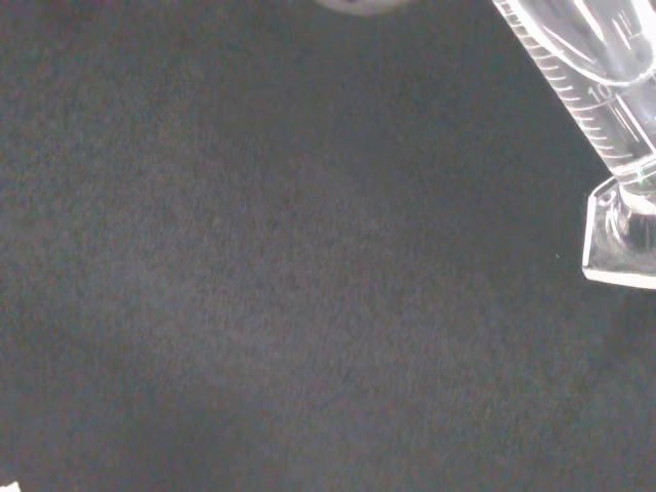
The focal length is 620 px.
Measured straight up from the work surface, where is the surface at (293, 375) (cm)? 0.0
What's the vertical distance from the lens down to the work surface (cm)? 27.4
